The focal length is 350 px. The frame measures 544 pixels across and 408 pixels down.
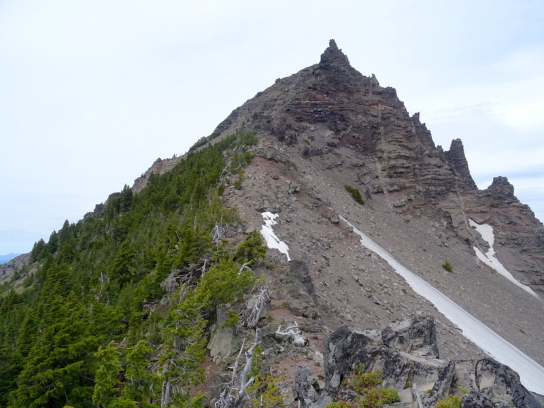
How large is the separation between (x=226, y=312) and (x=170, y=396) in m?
4.57

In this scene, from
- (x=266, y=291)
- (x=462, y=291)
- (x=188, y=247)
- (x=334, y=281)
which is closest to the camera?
(x=266, y=291)

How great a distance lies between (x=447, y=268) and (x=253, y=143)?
3174 cm

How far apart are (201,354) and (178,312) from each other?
2172 mm

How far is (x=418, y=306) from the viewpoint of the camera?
30438 millimetres

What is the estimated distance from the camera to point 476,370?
779 centimetres

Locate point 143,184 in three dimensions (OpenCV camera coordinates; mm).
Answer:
(-27895, -4218, 76062)

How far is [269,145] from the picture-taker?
48.7m

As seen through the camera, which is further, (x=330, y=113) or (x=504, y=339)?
(x=330, y=113)

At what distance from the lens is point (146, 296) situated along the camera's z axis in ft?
68.1

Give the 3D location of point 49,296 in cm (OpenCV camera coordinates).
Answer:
(-1638, 683, 2570)

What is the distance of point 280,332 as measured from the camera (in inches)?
561

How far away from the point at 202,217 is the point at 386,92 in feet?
214

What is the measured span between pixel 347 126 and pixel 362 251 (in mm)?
41239

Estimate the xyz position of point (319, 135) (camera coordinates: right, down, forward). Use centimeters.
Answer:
(949, -1353, 6919)

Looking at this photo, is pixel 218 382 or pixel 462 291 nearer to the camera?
pixel 218 382

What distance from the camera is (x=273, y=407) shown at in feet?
34.3

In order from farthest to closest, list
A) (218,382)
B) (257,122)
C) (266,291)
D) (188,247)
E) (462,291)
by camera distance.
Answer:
(257,122) > (462,291) > (188,247) > (266,291) > (218,382)

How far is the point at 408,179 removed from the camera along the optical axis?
67625 mm

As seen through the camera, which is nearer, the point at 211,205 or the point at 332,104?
the point at 211,205

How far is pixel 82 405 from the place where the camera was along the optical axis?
549 inches

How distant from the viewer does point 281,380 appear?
39.1 feet

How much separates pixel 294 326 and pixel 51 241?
59.0 m
